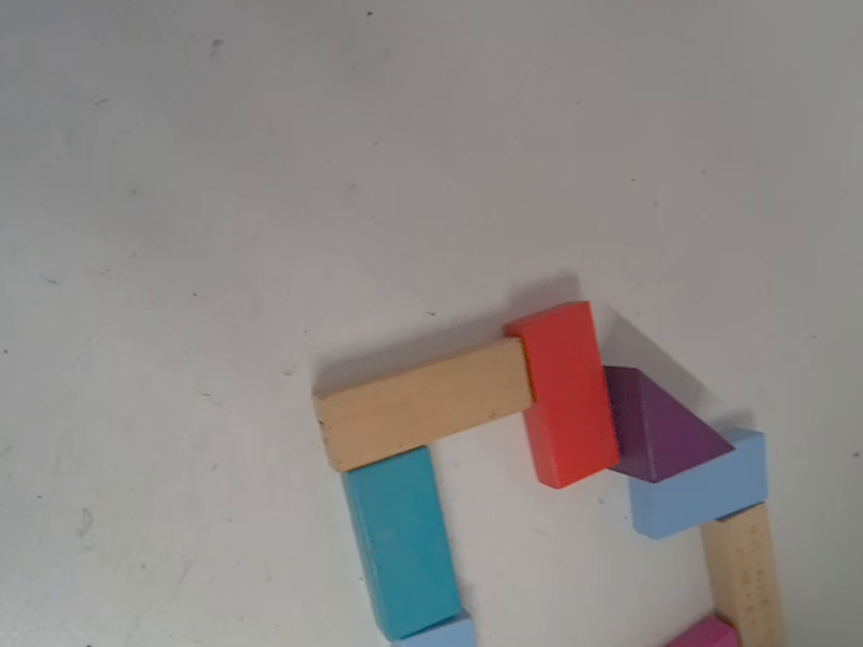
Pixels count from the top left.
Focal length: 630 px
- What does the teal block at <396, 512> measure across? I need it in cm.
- 3.2cm
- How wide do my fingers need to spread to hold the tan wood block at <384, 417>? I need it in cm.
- 2.5cm
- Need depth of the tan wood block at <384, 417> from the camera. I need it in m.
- 0.218m
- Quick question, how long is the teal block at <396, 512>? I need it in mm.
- 61mm
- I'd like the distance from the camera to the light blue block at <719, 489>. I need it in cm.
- 27.1cm
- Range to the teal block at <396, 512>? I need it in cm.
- 22.4cm
